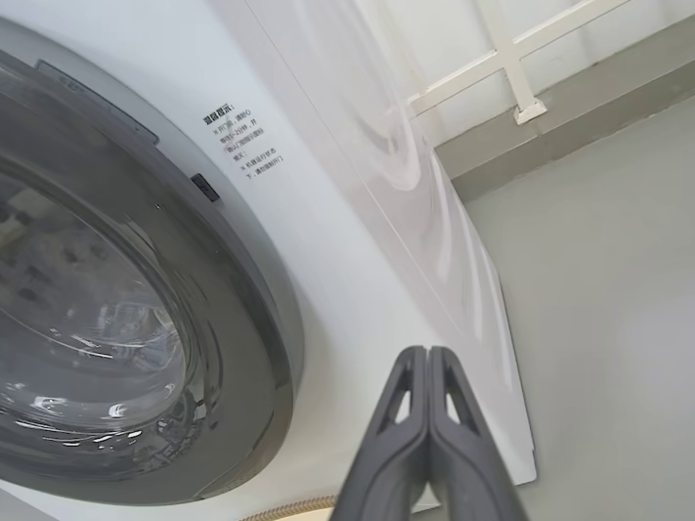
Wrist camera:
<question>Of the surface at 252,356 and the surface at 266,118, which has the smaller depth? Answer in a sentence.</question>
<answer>The surface at 266,118 is nearer.</answer>
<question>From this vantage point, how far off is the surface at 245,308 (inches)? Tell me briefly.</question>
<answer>Roughly 13.9 inches from the viewpoint.</answer>
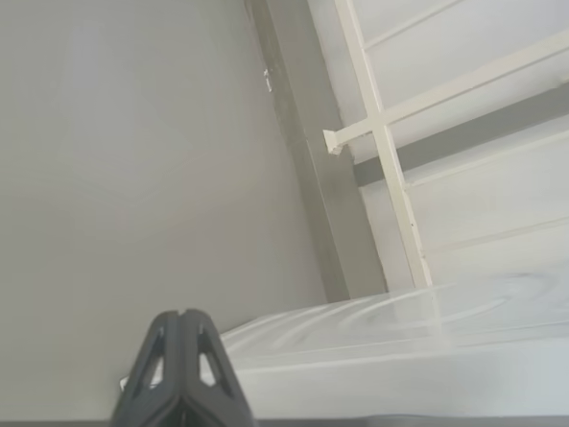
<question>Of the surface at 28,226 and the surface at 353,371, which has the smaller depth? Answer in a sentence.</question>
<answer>The surface at 353,371 is nearer.</answer>
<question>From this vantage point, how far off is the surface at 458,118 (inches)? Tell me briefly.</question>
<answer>Roughly 53.2 inches from the viewpoint.</answer>
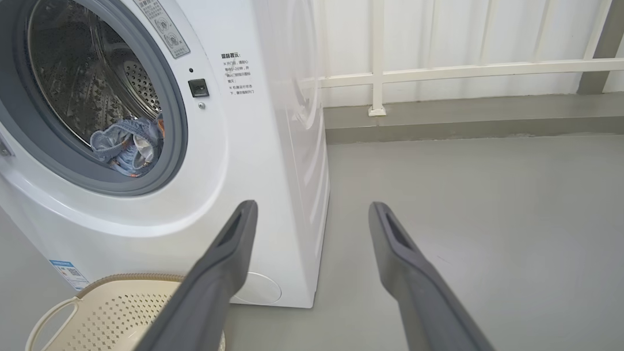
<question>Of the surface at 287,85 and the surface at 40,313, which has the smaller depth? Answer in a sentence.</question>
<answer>The surface at 287,85 is nearer.</answer>
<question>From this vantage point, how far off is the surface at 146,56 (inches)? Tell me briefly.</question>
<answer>Roughly 13.4 inches from the viewpoint.</answer>
